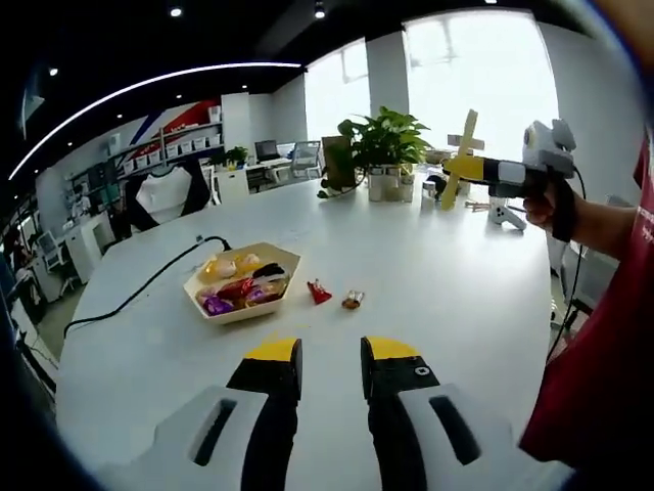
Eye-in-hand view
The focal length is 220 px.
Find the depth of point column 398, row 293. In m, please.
0.324m
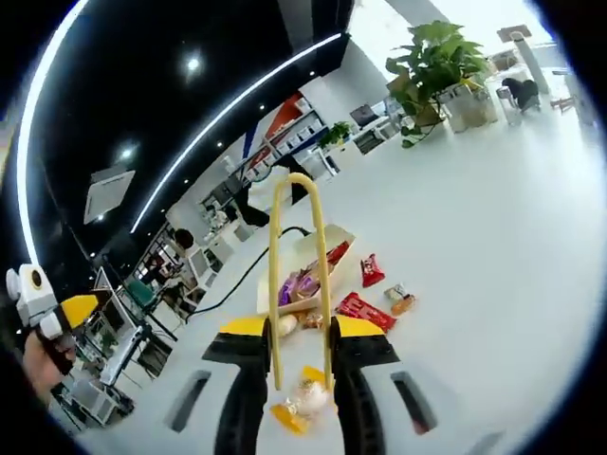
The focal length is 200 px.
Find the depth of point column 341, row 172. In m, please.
0.936m
